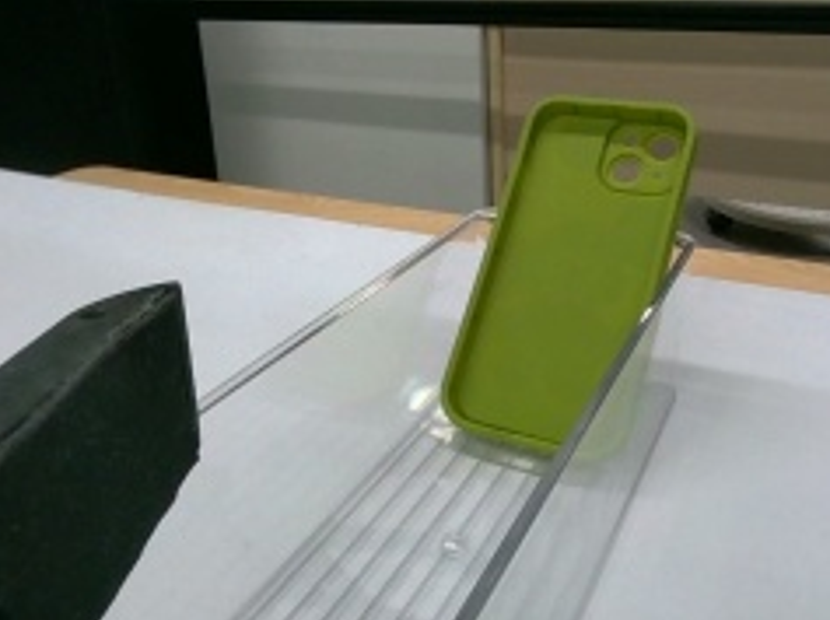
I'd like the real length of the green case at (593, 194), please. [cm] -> About 15.2 cm
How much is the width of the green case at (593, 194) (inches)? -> About 2.9 in
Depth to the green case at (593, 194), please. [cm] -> About 32.4 cm
